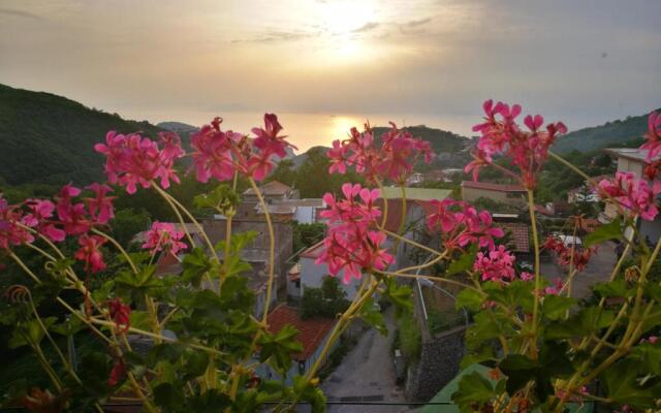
1. Looking at this photo, what's the depth of the geranium flower cluster at (513, 140)?
76.3 cm.
2. How far into the scene is the flower stem at (536, 263), counting from the camera?
76.4 cm.
3. I'd like to know the distance between the geranium flower cluster at (513, 140) and the flower stem at (536, 263).
12.6 cm.
4. Estimate the camera's range to point (215, 140).
76.3 cm.
